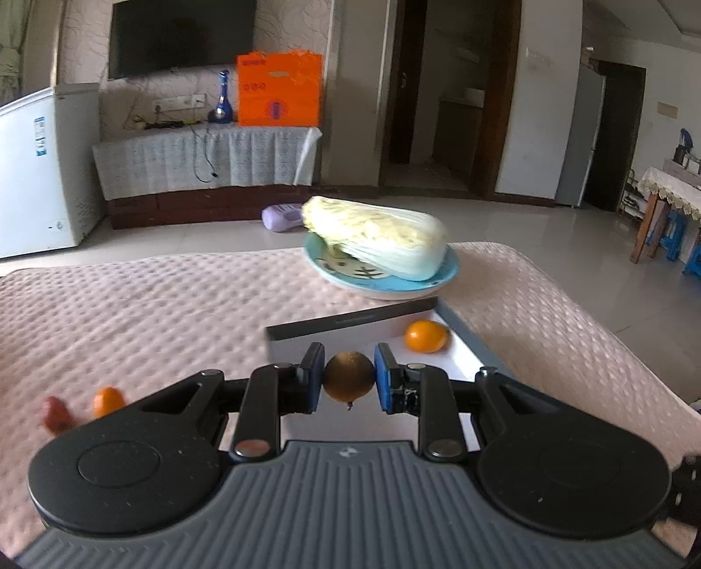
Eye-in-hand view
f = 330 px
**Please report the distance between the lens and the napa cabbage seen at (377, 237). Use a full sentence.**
In camera coordinates, the napa cabbage seen at (377, 237) has a depth of 39.2cm.

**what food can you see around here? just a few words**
a cabbage and several small fruits

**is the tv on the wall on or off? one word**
off

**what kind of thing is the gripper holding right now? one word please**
fruit

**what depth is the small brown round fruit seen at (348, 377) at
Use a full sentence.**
The small brown round fruit seen at (348, 377) sits 13.0cm from the camera.

